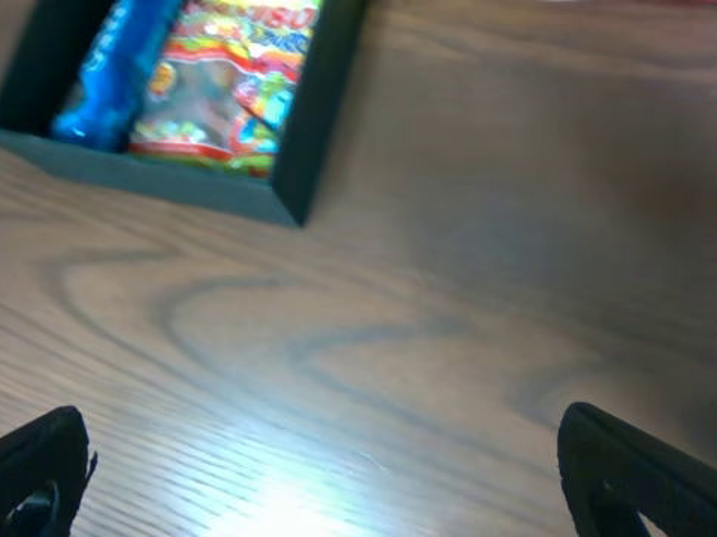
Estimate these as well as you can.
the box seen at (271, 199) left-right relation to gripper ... left
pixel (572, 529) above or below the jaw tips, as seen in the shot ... below
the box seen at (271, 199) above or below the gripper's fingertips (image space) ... above
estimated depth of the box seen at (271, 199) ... 27.1 centimetres
